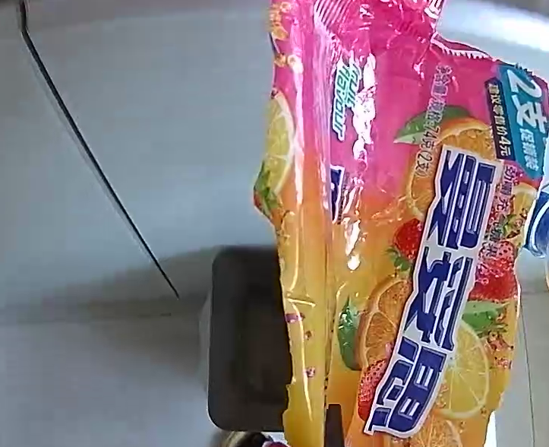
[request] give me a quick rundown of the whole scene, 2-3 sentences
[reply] A shiny pink and yellow-orange candy wrapper with fruit pictures and large Chinese lettering fills much of the right side, close to the camera. Behind it is a dark container with rounded corners against pale grey-white surfaces. A thin dark line runs diagonally down the left side, and a bit of something blue shows at the right edge.
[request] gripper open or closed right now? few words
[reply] Can't tell, jaws not clearly visible
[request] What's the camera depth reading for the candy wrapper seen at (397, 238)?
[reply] The camera is separated from the candy wrapper seen at (397, 238) by 11.9 centimeters.
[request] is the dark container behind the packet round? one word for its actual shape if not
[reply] Rectangular
